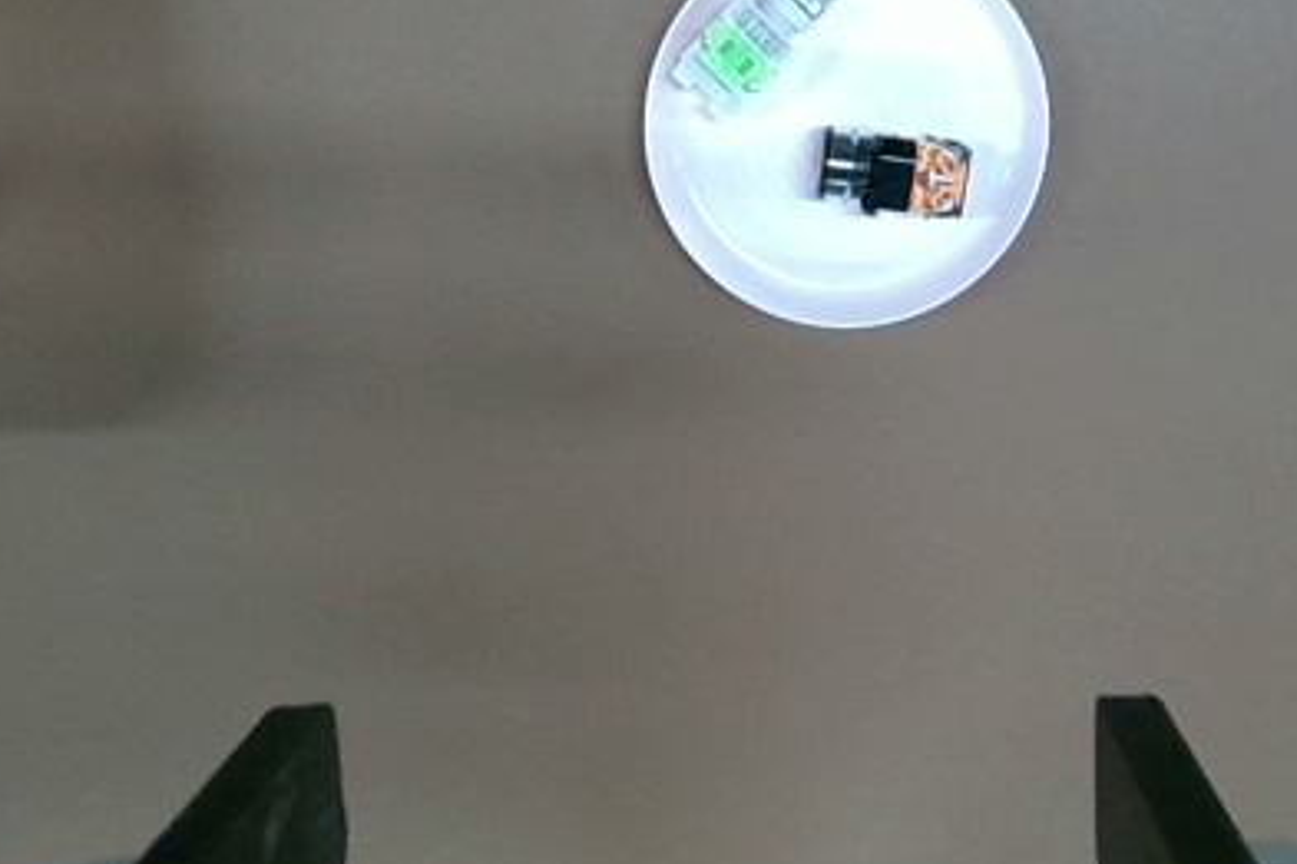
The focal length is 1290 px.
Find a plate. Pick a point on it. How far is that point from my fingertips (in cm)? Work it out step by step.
Where the fingertips would meet: pixel (717, 723), depth: about 16.4 cm
Plate: pixel (921, 51), depth: about 59.0 cm
Ahead = object depth - fingertip depth = 59.0 - 16.4 = 42.6 cm
Right of the fingertips: about 6.6 cm
Down from the fingertips: about -15.4 cm
Distance = sqrt(ahead^2 + right^2 + down^2) = sqrt(42.6^2 + 6.6^2 + (-15.4)^2) = 45.8 cm
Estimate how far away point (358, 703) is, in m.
0.65
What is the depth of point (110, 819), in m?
0.66
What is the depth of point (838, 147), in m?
0.58
